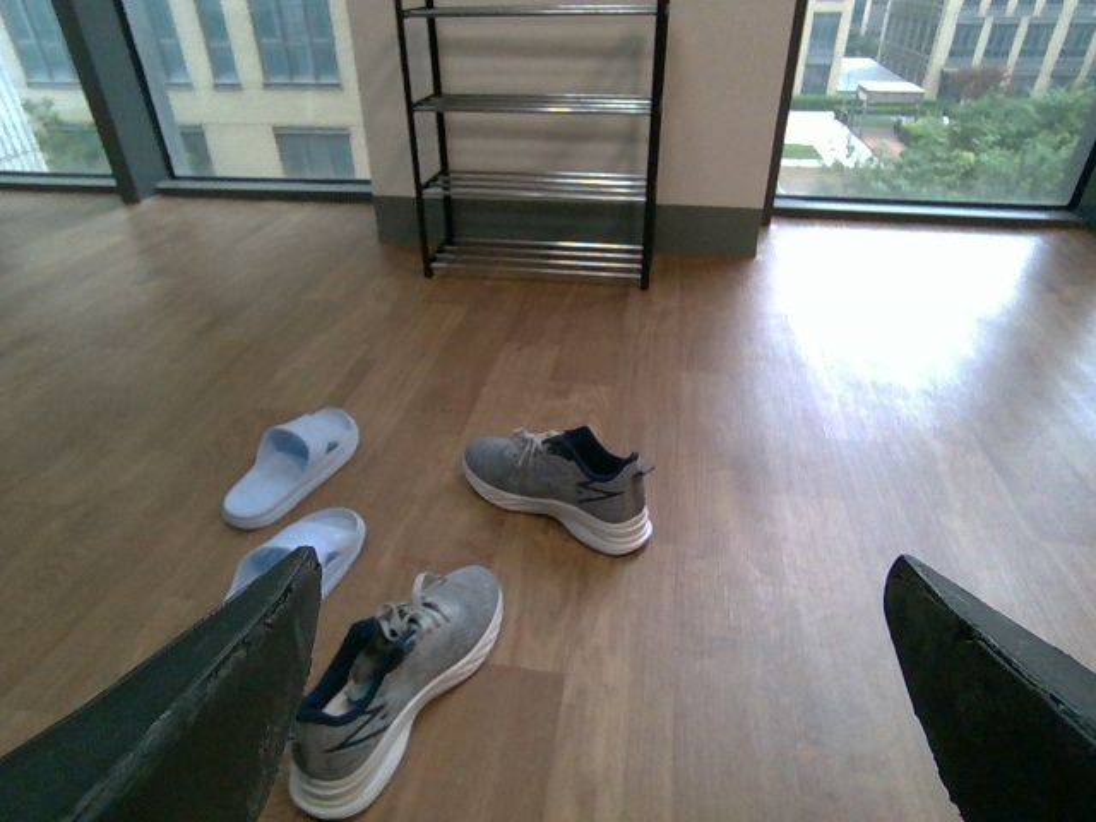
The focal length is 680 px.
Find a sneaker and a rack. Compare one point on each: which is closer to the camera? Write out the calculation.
Sneaker: at (401, 658), depth ≈ 60.0 cm
Rack: at (603, 257), depth ≈ 169.1 cm
Depths: 60.0 < 169.1
Closer: sneaker
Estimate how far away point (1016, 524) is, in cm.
84.6
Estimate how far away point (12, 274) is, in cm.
164.3
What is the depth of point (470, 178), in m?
1.688
